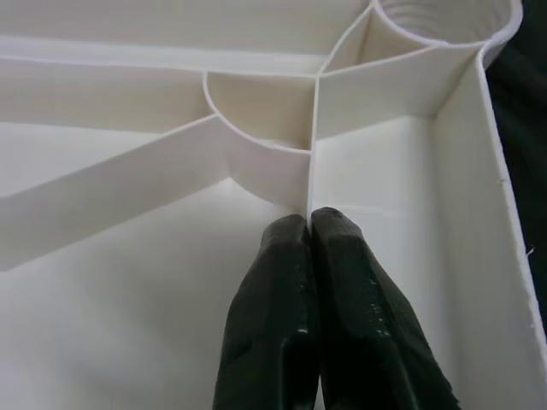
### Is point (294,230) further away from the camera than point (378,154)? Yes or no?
No

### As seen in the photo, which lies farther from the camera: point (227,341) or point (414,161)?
Point (414,161)

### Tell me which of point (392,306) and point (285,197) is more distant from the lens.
Point (285,197)

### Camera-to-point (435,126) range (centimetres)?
About 14.1 centimeters

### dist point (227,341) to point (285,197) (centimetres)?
About 5.9 centimeters

